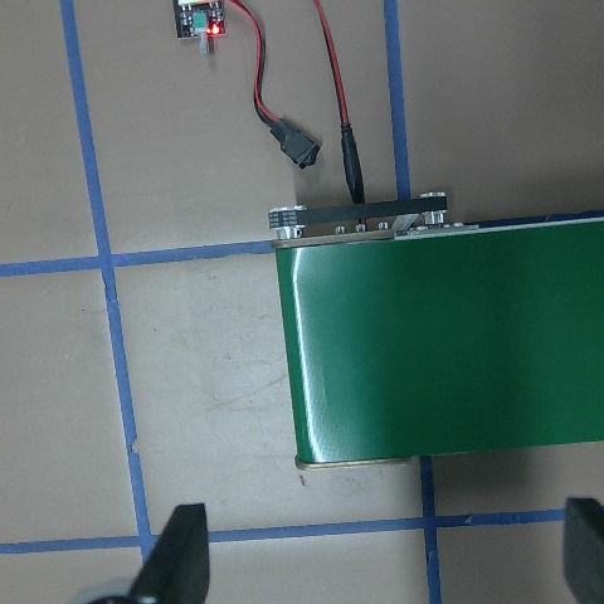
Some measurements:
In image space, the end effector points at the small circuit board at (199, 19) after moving up.
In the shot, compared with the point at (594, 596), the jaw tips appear higher.
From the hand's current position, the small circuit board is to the left.
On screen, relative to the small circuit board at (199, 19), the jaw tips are lower.
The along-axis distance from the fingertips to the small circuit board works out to 11.4 inches.
